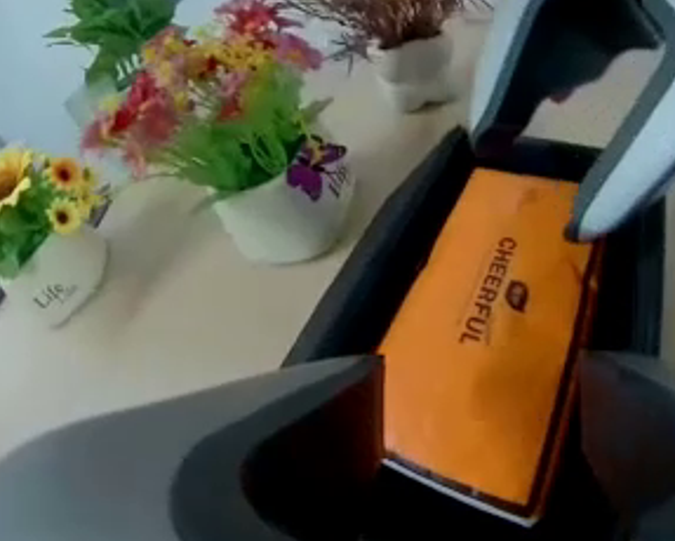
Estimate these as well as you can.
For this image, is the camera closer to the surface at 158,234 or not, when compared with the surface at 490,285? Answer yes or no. No
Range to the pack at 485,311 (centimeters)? 14.3 centimetres
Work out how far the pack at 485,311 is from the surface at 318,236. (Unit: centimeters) 17.1 centimetres
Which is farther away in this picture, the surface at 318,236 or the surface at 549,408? The surface at 318,236
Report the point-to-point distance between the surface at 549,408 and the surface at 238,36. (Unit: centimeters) 26.2 centimetres
